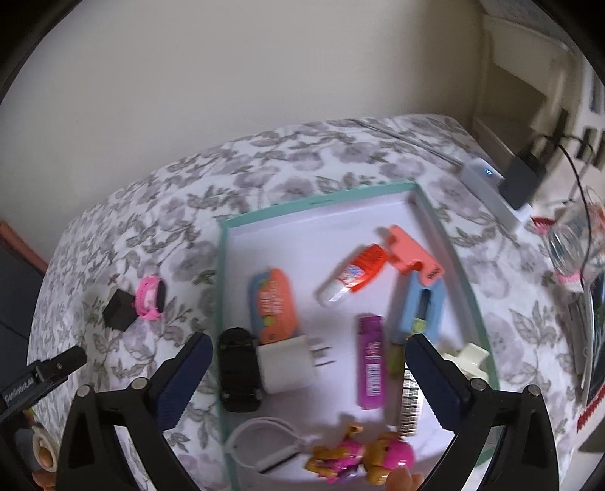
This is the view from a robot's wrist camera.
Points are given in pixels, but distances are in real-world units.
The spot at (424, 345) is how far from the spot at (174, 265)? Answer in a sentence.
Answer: The distance of the spot at (174, 265) from the spot at (424, 345) is about 30.3 cm.
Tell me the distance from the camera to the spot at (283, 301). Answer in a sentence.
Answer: The z-distance from the camera to the spot at (283, 301) is 20.4 cm.
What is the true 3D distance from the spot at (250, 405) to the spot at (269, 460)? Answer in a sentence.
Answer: The estimated distance from the spot at (269, 460) to the spot at (250, 405) is 5.0 cm.
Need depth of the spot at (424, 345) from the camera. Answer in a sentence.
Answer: The camera is separated from the spot at (424, 345) by 8.9 cm.
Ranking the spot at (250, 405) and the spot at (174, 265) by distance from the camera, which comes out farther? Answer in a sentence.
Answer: Depth comparison of the spot at (250, 405) and the spot at (174, 265): the farther is the spot at (174, 265).
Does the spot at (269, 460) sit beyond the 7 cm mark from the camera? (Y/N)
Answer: Y
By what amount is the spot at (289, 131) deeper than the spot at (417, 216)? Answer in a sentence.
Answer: From the camera, the spot at (289, 131) is more distant than the spot at (417, 216) by 14.2 cm.
